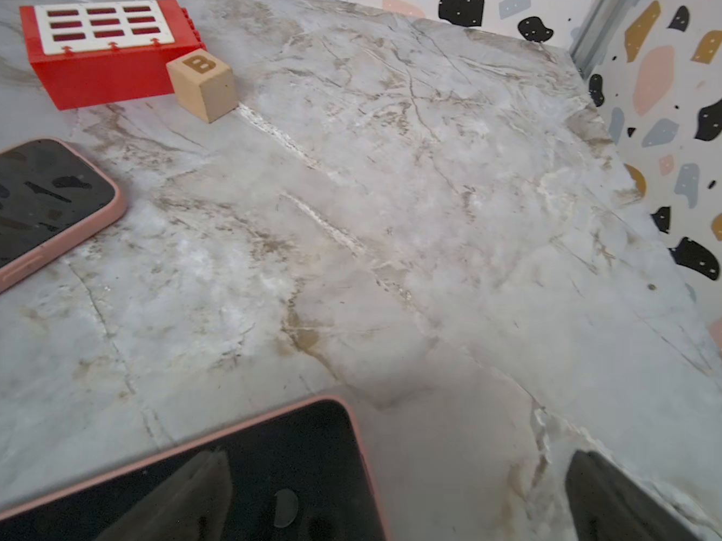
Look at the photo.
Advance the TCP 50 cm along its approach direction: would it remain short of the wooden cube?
No.
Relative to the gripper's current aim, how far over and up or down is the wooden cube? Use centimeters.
The lateral and vertical move bringing the gripper in line with the wooden cube is 13.4 cm left and 7.9 cm up.
